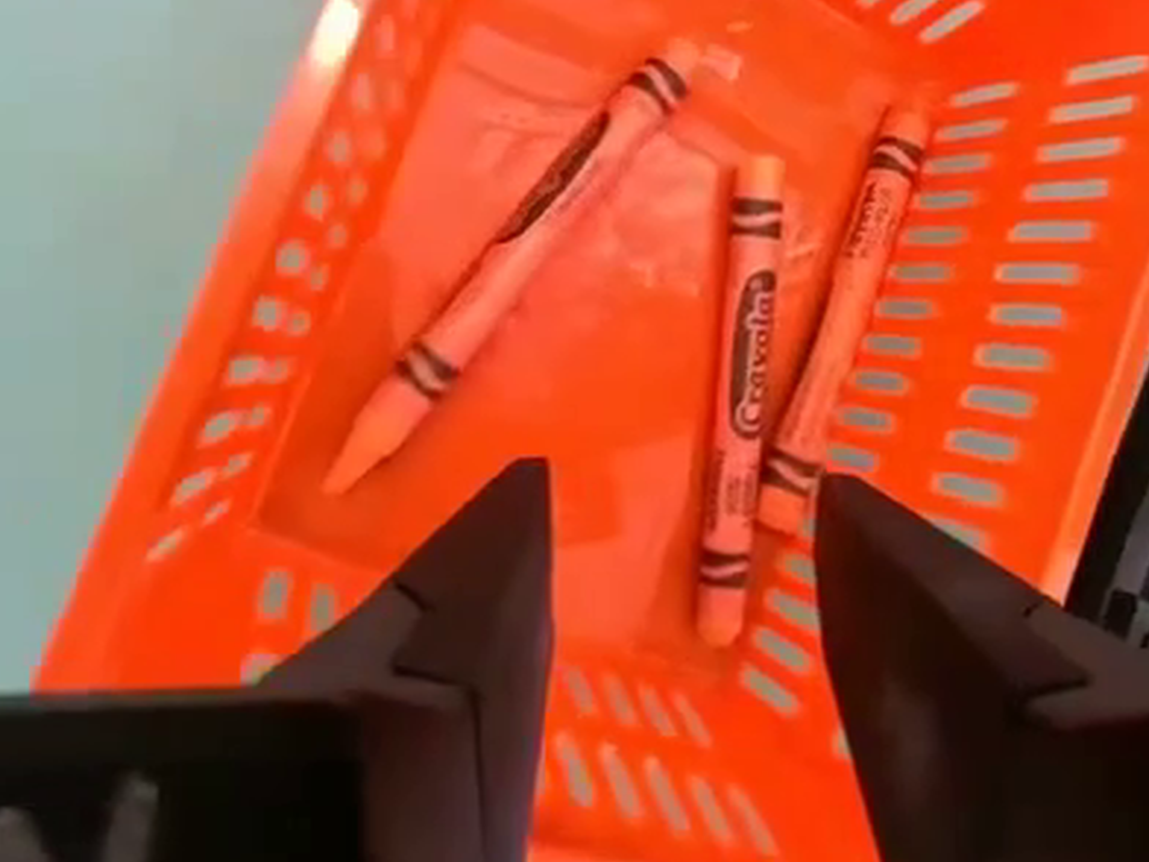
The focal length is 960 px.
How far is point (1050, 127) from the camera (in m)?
0.154
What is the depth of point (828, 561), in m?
0.094
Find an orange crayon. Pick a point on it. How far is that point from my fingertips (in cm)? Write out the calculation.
Where the fingertips would meet: at (703, 516), depth ~ 10.9 cm
Orange crayon: at (907, 124), depth ~ 17.3 cm
Forward = object depth - fingertip depth = 17.3 - 10.9 = 6.4 cm
Right of the fingertips ~ 4.3 cm
Down from the fingertips ~ -6.0 cm
Total distance = sqrt(forward**2 + right**2 + down**2) = sqrt(6.4**2 + 4.3**2 + (-6.0)**2) = 9.8 cm
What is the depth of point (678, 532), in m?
0.168
